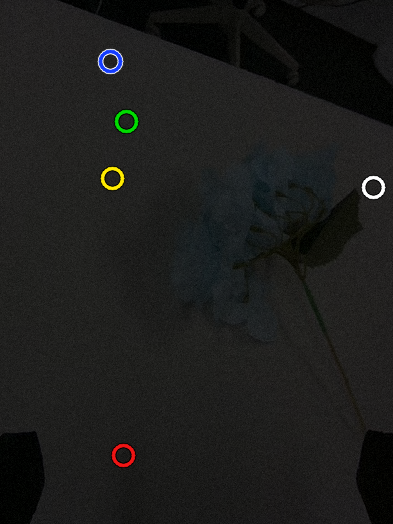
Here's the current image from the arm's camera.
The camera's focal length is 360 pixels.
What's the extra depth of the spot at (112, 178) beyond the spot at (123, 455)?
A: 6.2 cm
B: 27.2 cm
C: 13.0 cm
A: 6.2 cm
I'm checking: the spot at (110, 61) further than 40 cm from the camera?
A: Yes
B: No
B: No
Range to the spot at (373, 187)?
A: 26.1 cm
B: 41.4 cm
B: 41.4 cm
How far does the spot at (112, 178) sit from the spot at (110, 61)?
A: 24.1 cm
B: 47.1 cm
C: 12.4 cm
C: 12.4 cm
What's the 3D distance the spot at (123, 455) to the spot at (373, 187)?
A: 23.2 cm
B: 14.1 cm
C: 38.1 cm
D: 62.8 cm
C: 38.1 cm
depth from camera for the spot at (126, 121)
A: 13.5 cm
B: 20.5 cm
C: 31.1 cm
C: 31.1 cm
